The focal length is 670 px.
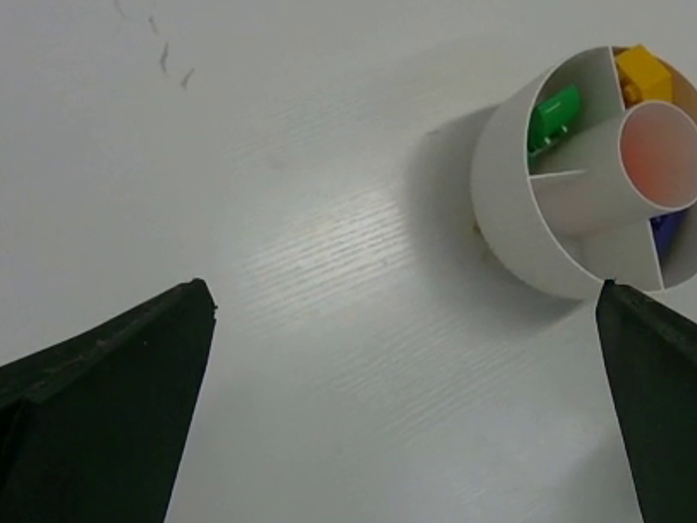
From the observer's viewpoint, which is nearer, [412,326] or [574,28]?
[412,326]

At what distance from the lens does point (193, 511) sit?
37.8 centimetres

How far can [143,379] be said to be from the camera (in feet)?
0.398

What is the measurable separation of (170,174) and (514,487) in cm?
28.4

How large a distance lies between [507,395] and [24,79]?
33.8 cm

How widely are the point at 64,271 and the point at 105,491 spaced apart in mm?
290

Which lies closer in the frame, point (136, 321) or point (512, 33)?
point (136, 321)

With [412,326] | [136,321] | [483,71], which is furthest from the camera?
[483,71]

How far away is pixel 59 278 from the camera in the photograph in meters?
0.375

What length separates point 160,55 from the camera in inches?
15.75

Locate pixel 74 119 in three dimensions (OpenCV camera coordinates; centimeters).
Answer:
(-14.9, -7.9, 38.5)

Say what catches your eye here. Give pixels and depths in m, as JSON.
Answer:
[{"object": "green lego", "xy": [557, 117], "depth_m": 0.386}, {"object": "round white dish", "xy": [521, 239], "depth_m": 0.375}]

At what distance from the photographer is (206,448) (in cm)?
38.3

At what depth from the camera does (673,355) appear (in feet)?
0.326

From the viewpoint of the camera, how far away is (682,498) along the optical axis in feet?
0.323

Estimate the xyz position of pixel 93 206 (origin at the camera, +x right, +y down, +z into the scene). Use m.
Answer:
(-0.137, -0.031, 0.382)

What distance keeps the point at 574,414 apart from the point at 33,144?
1.198 feet

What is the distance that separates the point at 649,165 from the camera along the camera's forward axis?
388 mm
